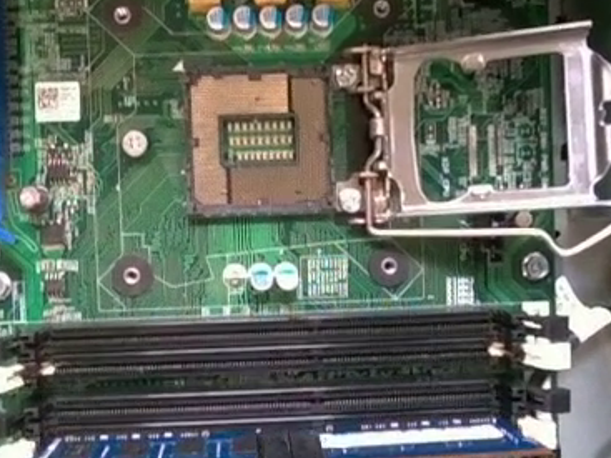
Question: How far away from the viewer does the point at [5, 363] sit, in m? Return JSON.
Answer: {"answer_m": 0.165}

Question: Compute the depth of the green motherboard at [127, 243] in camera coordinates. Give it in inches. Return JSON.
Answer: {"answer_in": 7.3}

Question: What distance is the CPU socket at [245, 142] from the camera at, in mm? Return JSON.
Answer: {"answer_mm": 190}

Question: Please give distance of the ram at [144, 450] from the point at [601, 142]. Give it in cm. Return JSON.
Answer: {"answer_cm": 14.5}

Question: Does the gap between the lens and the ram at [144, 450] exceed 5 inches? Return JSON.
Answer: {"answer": true}

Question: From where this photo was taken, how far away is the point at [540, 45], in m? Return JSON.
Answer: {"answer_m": 0.182}

